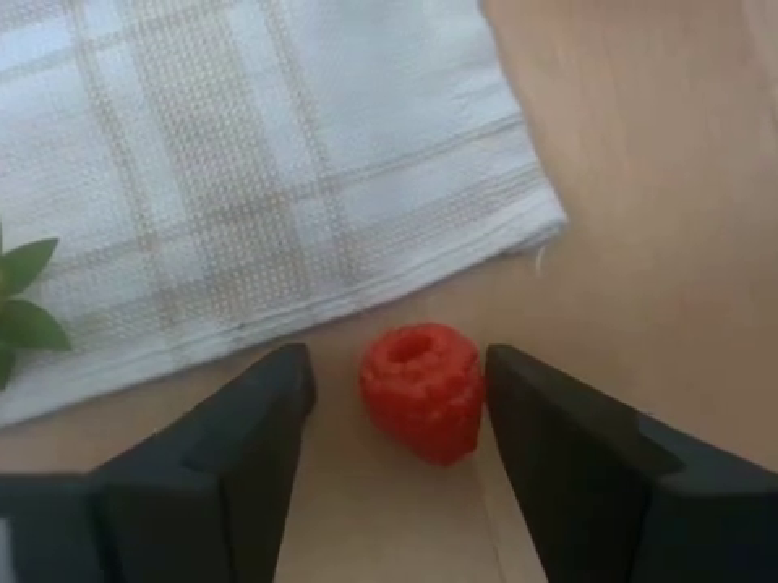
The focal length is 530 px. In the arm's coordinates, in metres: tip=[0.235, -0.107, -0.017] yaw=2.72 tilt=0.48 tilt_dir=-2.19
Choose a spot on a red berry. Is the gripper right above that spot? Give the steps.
Red berry: at (422, 382)
Going straight down, the gripper lands at: (385, 380)
Error right in the image ≈ 0.003 m
Error up in the image ≈ 0.000 m
Image right, in the arm's axes = (cos(yaw), sin(yaw)) = (cos(2.72), sin(2.72)) = (-0.912, 0.409)
Image up, in the arm's axes = (-sin(yaw), cos(yaw)) = (-0.409, -0.912)
Move = error right × image right + error up × image up = 0.003 × (-0.912, 0.409) + 0.000 × (-0.409, -0.912) = (-0.003, 0.001) m
New position = tip + move = (0.235, -0.107) + (-0.003, 0.001) = (0.232, -0.106) m
Distance to move = √((-0.003)² + 0.001²) = 0.003 m
Lined up (within 0.02 m)? 0.003 < 0.02, so yes
